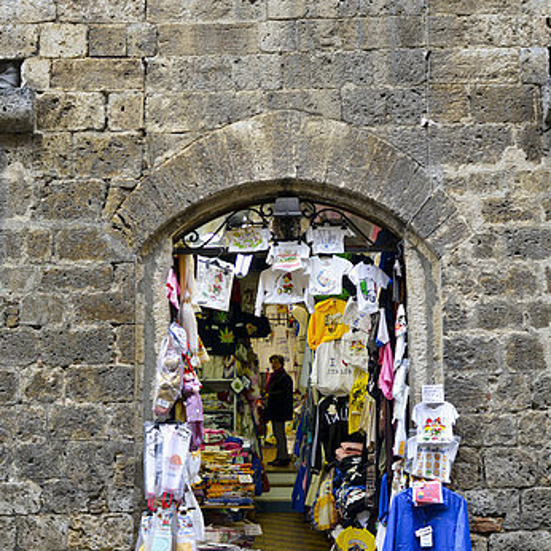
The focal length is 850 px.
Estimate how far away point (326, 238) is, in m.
5.480
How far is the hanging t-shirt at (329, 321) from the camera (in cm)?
597.7
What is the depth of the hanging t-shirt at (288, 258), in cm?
547.5
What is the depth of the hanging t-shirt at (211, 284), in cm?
545.3
